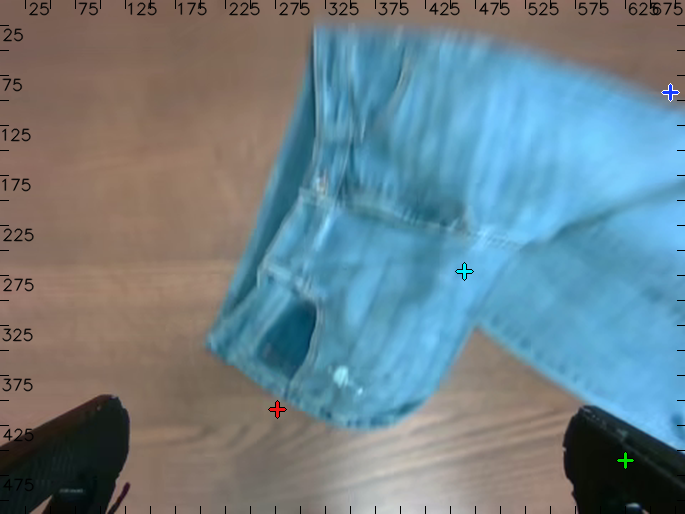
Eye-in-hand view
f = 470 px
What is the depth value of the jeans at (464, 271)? 414 mm.
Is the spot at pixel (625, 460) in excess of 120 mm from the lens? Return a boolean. false
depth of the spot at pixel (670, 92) Its depth is about 531 mm.
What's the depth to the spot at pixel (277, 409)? I'd estimate 464 mm.
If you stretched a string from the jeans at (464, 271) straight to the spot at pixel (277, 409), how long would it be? Around 228 mm.
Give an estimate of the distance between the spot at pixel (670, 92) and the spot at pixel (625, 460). It comes to 610 mm.
